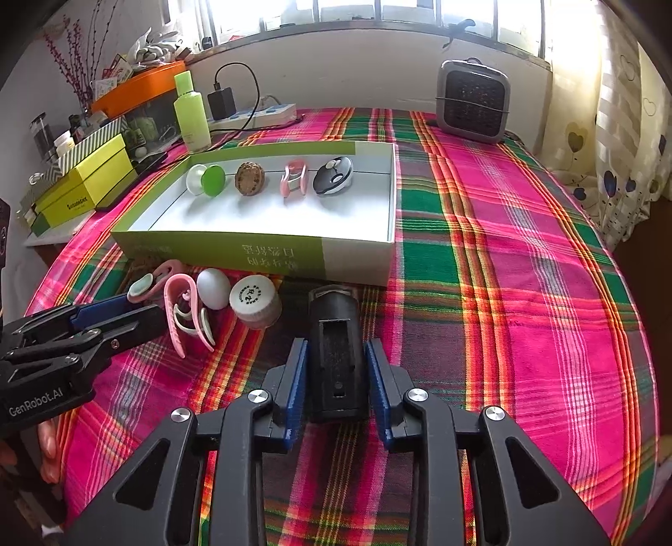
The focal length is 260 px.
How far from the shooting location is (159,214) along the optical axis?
0.231m

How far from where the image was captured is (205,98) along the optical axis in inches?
20.64

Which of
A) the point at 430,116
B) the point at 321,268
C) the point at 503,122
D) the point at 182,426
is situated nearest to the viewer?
the point at 182,426

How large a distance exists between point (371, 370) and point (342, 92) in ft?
2.071

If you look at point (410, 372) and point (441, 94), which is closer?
point (410, 372)

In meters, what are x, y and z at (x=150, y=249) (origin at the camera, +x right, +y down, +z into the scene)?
(-0.154, -0.028, 0.177)

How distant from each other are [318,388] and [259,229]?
14.2cm

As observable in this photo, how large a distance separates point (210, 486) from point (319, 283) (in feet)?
0.442

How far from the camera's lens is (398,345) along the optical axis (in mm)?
131

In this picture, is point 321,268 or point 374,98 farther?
point 374,98

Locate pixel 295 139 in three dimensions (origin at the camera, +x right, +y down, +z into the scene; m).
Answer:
(-0.055, -0.208, 0.334)

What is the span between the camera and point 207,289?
0.138 meters

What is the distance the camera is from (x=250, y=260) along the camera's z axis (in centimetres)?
15.9

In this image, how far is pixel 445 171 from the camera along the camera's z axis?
0.245m

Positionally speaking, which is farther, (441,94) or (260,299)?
(441,94)

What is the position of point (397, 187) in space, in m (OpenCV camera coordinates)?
(0.061, -0.090, 0.229)

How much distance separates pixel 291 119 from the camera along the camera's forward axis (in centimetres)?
41.8

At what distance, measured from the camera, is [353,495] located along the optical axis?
8.5 centimetres

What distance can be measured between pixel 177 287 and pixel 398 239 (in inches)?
6.06

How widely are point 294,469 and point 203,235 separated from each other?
0.470 feet

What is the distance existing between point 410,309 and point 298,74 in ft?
2.057

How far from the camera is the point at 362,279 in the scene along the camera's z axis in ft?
0.498

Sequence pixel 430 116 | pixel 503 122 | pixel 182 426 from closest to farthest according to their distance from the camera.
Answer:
pixel 182 426
pixel 503 122
pixel 430 116
